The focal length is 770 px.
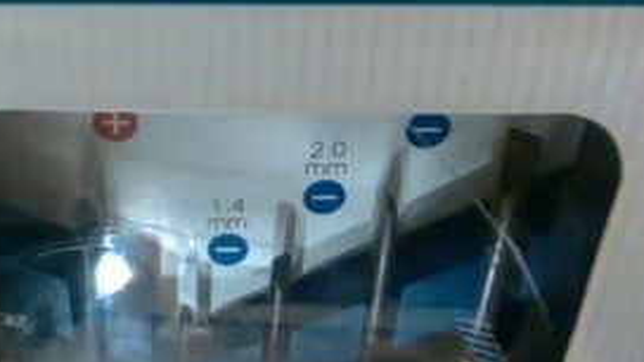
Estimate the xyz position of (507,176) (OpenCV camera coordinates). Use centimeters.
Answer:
(1.5, -0.1, 7.0)

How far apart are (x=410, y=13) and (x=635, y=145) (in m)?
0.020

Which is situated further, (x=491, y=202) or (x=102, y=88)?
(x=491, y=202)

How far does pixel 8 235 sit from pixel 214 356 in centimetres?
2.2

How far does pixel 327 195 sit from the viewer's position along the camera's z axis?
0.068 m

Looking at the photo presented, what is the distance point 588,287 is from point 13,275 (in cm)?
4.8

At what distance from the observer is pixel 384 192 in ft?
0.226

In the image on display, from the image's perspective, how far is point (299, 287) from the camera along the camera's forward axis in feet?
0.239

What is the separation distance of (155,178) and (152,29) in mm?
20

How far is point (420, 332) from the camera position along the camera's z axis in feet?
0.250

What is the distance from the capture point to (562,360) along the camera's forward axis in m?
0.071

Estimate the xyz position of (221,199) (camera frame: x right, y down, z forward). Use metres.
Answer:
(-0.009, 0.002, 0.067)

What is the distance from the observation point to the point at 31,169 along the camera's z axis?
2.43 inches

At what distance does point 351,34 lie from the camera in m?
0.050

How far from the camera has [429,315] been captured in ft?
0.248

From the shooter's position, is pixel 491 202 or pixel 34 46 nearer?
pixel 34 46

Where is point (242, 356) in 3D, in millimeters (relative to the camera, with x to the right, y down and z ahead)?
(-8, 16, 74)

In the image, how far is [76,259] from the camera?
0.220ft
